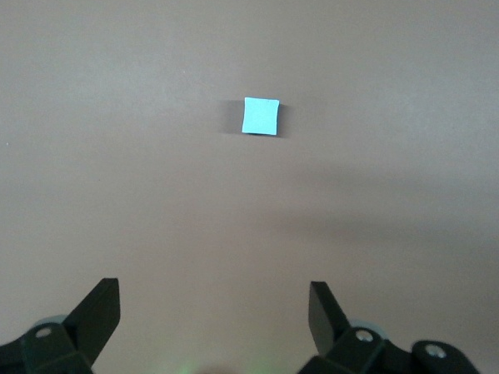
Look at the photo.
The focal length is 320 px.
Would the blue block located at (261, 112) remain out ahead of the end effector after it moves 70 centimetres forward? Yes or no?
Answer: No
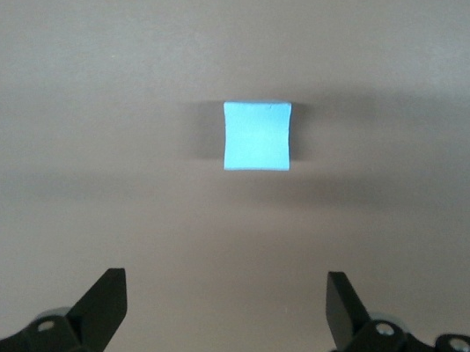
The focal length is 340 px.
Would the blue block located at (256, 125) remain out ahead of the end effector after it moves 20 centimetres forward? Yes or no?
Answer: No
